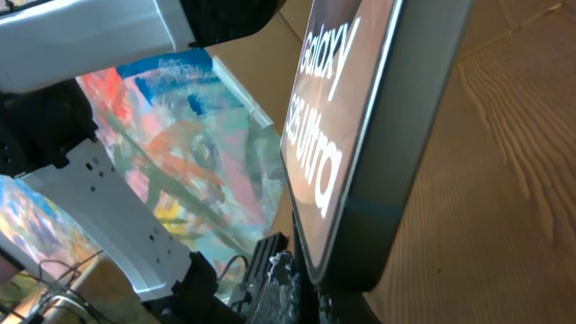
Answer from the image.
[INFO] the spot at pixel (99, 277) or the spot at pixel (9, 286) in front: the spot at pixel (99, 277)
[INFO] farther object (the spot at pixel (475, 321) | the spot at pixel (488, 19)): the spot at pixel (488, 19)
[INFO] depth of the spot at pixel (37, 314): 1.3 m
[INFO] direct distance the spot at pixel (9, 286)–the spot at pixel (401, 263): 2.0 m
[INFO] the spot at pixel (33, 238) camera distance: 1.4 m
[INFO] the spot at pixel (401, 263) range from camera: 0.4 m
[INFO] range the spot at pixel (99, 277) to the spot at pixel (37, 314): 0.2 m
